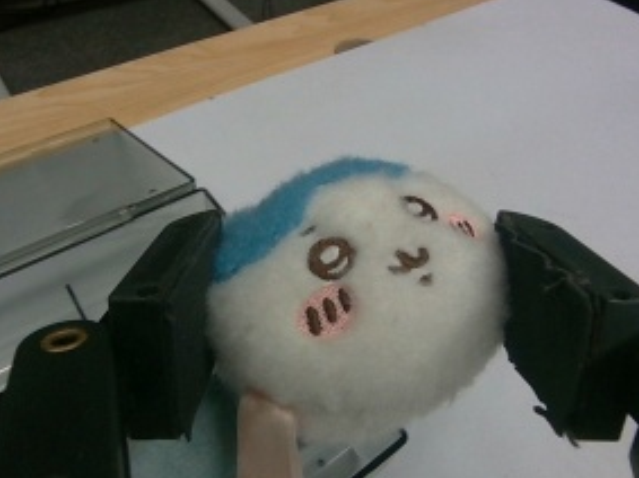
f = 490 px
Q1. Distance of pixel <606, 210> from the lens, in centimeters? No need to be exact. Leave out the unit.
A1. 28

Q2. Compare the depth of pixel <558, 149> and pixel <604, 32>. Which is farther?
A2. pixel <604, 32>

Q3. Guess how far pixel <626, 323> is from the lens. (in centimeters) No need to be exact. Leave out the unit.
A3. 7

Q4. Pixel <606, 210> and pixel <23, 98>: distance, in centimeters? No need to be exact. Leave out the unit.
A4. 38

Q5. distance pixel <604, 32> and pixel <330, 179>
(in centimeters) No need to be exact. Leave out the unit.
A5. 46

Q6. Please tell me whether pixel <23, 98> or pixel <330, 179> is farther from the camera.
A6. pixel <23, 98>

